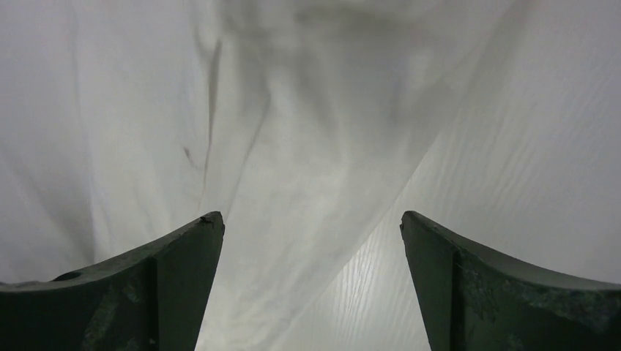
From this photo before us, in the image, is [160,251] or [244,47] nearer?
[160,251]

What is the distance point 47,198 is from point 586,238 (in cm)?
44.4

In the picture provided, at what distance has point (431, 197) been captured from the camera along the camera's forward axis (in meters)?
0.206

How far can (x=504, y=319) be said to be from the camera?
6.9 cm

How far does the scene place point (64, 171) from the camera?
10.90 inches

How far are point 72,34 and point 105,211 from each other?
0.158 meters

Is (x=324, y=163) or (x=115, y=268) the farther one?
(x=324, y=163)

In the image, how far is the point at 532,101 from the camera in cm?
16.2

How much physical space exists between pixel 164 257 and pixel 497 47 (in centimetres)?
17.1

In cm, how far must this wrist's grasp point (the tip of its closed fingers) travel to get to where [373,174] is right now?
7.3

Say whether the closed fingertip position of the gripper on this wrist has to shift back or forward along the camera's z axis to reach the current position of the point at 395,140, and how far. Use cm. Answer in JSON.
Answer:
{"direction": "forward", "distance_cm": 4.1}

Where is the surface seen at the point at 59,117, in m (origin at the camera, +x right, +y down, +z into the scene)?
(-0.197, -0.048, 0.243)

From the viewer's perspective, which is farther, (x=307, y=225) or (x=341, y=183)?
(x=307, y=225)

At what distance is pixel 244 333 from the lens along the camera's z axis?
353 mm

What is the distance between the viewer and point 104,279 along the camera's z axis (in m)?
0.069

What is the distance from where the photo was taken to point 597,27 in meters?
0.140

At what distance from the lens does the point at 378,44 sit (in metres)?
0.164

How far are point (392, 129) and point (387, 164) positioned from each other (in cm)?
2.4

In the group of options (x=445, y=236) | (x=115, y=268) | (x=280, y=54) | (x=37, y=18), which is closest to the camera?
(x=115, y=268)

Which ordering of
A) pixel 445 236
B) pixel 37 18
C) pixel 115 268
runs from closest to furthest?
pixel 115 268
pixel 445 236
pixel 37 18

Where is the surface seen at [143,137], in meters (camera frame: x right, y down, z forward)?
(-0.126, -0.031, 0.234)

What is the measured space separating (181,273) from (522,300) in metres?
0.095

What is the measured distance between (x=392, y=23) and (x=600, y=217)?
169 mm

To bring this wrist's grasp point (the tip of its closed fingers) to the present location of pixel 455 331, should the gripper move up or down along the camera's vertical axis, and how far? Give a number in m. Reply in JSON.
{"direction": "down", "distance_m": 0.027}

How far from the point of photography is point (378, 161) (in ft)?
0.659

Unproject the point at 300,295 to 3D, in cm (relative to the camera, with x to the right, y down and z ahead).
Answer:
(-1.2, 10.7, 29.1)

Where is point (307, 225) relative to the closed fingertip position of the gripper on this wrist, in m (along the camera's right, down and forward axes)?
(-0.004, 0.017, 0.094)
